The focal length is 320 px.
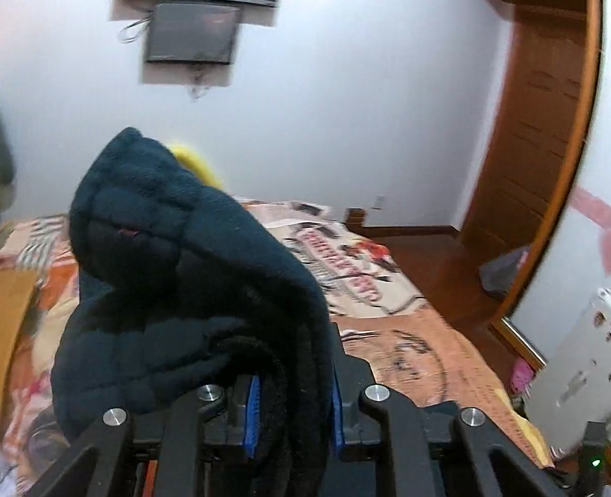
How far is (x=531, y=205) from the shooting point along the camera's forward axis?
1697 mm

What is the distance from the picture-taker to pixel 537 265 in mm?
1197

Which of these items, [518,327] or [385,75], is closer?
[518,327]

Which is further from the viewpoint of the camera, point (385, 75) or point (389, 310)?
point (385, 75)

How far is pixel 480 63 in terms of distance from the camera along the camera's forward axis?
168.3cm

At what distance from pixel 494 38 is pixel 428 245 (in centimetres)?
169.1

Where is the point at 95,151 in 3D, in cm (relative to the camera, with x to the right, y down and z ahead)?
(-98.0, -46.2, 118.1)

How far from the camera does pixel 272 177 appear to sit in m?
1.64

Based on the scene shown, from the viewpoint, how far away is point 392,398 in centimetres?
7.9

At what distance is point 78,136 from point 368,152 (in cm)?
157.0

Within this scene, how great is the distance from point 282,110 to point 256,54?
1.054 feet

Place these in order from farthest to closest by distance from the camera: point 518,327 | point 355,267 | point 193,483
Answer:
1. point 518,327
2. point 355,267
3. point 193,483

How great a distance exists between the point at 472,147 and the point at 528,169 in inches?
19.70

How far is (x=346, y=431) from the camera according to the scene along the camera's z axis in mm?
72

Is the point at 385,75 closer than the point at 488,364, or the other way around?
the point at 488,364

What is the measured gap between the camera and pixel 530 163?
1.66 metres

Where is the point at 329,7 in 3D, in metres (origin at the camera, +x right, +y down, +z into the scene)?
(0.132, -1.196, 1.220)

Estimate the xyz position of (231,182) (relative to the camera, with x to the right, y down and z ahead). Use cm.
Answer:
(-38.0, -34.0, 156.1)

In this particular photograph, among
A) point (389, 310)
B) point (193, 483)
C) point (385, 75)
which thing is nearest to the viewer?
point (193, 483)

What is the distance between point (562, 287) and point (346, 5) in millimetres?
1705

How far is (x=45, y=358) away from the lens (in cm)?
35.2

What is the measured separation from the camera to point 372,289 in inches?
24.88

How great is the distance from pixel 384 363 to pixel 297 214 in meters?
0.47
